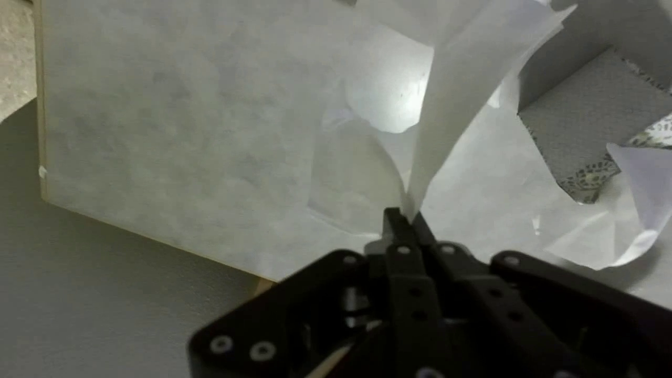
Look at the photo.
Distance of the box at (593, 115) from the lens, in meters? The box at (593, 115) sits 0.381 meters from the camera.
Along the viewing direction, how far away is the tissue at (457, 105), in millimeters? The tissue at (457, 105) lies at roughly 183 millimeters from the camera.
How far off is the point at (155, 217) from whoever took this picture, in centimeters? Looking through the camera, the point at (155, 217) is about 64.5 centimeters away.
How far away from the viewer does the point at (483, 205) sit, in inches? The distance from the camera to the point at (483, 205) is 22.3 inches.
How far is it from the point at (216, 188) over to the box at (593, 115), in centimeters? The estimated distance from the box at (593, 115) to the point at (216, 188) is 49.1 centimeters.
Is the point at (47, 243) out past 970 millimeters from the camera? No
